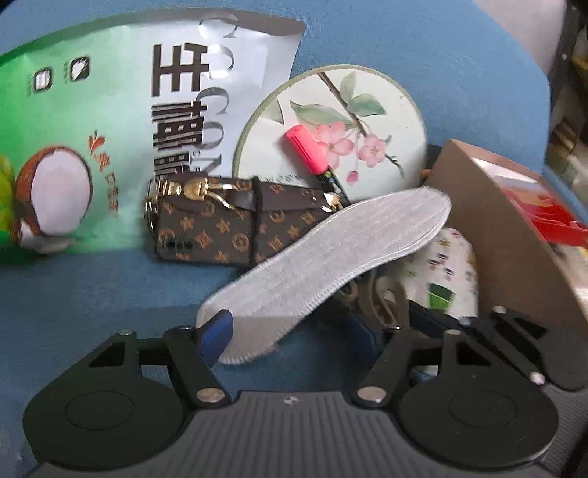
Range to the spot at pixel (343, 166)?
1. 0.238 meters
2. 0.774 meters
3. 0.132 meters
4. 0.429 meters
1.
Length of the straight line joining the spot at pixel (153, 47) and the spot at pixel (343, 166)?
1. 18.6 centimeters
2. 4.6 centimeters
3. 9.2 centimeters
1.
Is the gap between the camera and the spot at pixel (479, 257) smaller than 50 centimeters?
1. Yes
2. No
1.
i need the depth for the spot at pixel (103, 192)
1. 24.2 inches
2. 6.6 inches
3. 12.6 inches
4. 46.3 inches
2.
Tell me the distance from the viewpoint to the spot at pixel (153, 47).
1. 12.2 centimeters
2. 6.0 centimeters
1.
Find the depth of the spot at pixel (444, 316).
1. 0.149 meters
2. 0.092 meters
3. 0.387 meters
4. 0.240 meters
1.
